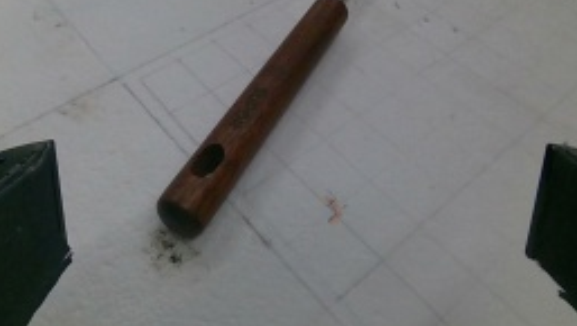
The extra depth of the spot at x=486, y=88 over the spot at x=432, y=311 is 6.0cm.
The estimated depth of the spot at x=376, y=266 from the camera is 16.3cm.
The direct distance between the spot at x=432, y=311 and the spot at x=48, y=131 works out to 15.1cm.
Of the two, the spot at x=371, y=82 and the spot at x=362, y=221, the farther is the spot at x=371, y=82.
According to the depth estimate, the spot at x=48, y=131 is 18.2cm from the camera.
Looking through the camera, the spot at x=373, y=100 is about 20.6cm away.
